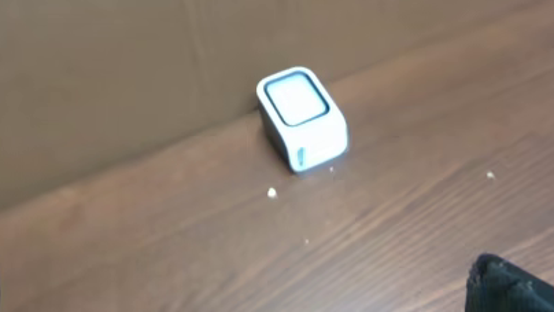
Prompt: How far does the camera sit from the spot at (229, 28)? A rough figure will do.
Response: Looks like 62 cm.

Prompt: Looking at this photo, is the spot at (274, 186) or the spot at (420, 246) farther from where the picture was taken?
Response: The spot at (274, 186) is more distant.

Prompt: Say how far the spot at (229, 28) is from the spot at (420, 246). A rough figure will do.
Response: 38 cm or so.

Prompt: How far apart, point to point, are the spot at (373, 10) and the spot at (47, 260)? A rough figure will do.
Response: Close to 61 cm.

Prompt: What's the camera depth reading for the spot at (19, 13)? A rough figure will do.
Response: Maybe 48 cm.

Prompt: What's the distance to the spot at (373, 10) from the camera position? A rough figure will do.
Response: It's 73 cm away.

